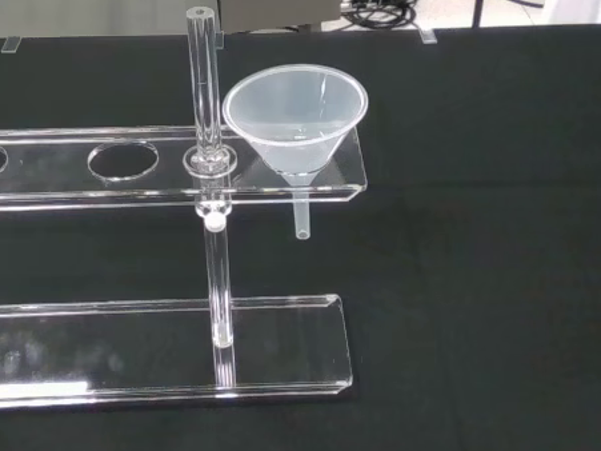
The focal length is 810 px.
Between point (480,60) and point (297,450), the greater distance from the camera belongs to point (480,60).
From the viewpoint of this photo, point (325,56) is 1008 mm away.
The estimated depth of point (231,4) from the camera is 1778 mm.
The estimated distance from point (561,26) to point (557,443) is 664 mm.
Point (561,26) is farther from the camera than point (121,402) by 481 mm.
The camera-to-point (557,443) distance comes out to 589 mm.
